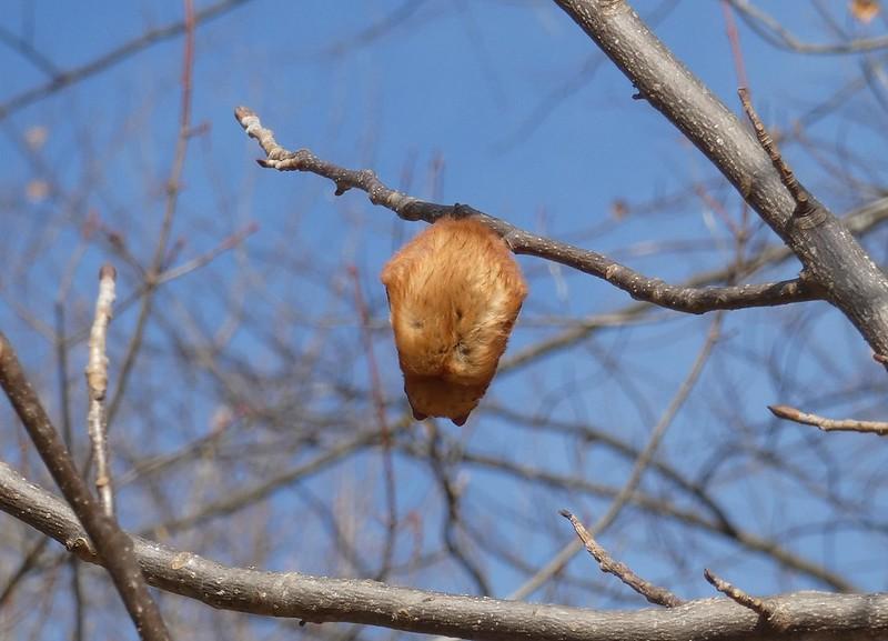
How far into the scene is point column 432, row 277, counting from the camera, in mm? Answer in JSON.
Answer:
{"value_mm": 558}
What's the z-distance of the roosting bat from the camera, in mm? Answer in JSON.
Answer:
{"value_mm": 554}
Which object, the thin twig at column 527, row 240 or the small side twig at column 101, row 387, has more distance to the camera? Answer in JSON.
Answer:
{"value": "thin twig"}
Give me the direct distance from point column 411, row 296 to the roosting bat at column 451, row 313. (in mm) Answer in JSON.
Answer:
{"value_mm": 15}
